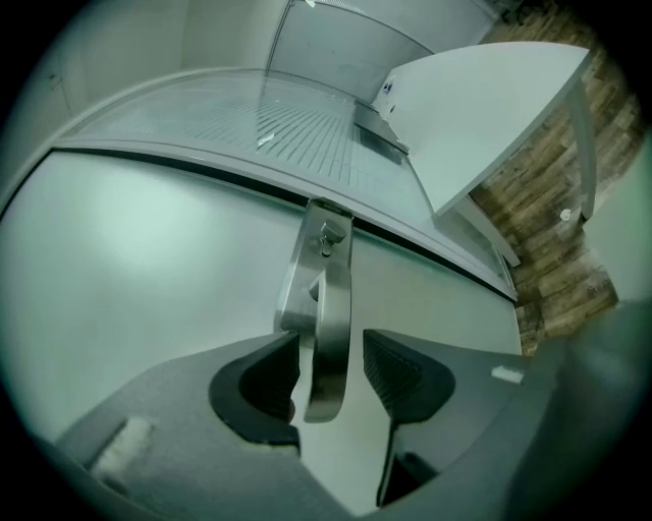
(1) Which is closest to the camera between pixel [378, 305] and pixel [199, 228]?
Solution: pixel [199, 228]
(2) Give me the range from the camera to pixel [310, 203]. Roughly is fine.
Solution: 0.20 m
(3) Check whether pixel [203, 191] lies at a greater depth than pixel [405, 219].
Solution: no
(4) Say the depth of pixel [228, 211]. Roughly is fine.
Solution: 0.17 m
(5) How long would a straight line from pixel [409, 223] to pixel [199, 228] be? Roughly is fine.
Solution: 0.32 m
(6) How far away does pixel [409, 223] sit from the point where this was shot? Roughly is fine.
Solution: 0.26 m
